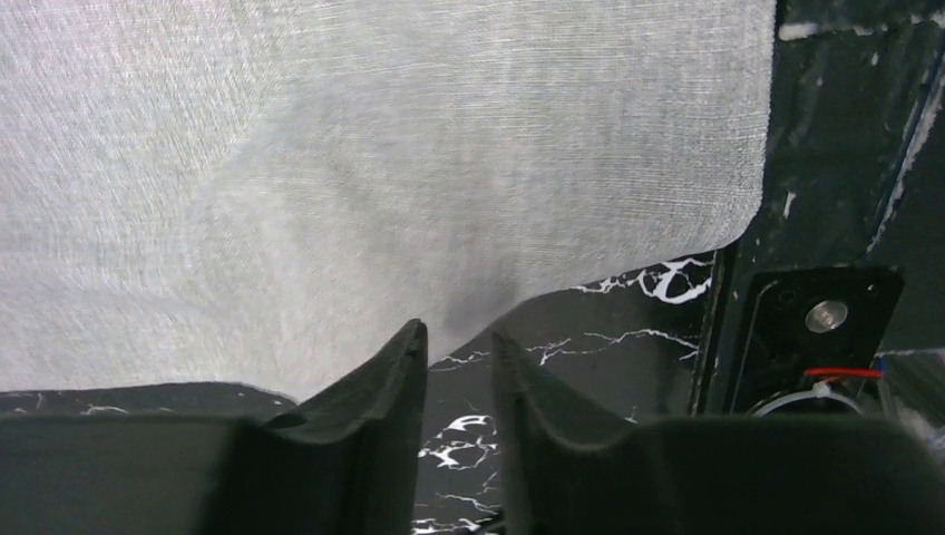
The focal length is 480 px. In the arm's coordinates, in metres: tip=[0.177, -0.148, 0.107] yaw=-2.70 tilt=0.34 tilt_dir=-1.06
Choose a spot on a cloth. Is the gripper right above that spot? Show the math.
Cloth: pixel (303, 172)
Going straight down, the gripper lands at: (463, 215)
Offset right in the image ≈ -0.073 m
Offset up in the image ≈ 0.018 m
Image right, in the arm's axes = (cos(yaw), sin(yaw)) = (cos(-2.70), sin(-2.70)) = (-0.904, -0.427)
Image up, in the arm's axes = (-sin(yaw), cos(yaw)) = (0.427, -0.904)
Move = offset right × image right + offset up × image up = -0.073 × (-0.904, -0.427) + 0.018 × (0.427, -0.904) = (0.074, 0.015) m
Goal = tip + move = (0.177, -0.148) + (0.074, 0.015) = (0.251, -0.133) m
Length of the move = √(0.074² + 0.015²) = 0.076 m
Lined up (within 0.02 m)? 0.076 ≥ 0.02, so no
